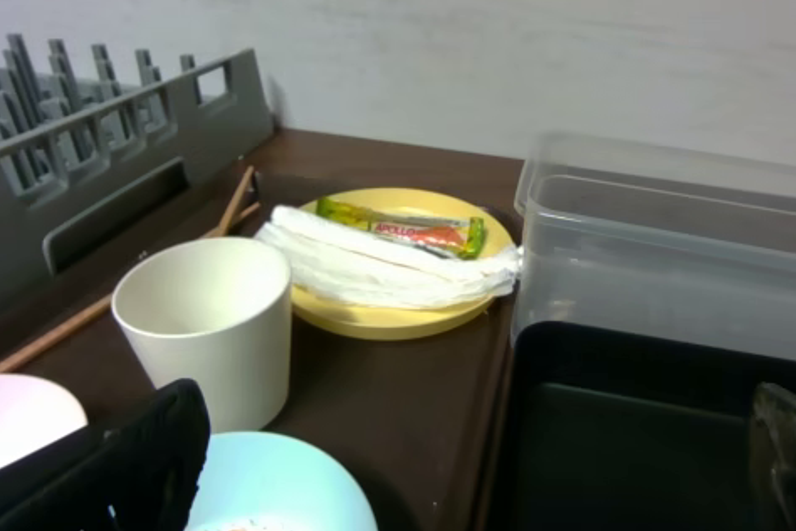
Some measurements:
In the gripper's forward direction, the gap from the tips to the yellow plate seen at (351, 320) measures 0.231 metres.
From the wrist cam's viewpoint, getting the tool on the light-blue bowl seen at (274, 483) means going down.
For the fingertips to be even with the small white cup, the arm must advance 0.173 metres.
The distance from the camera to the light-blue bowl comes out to 0.231 metres.
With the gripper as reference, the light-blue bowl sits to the left.
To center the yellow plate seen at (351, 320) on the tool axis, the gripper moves 0.079 metres to the left and 0.132 metres down.
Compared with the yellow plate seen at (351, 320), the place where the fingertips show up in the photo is lower.
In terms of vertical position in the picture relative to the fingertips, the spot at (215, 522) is further down.
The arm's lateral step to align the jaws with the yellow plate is 0.079 metres to the left.
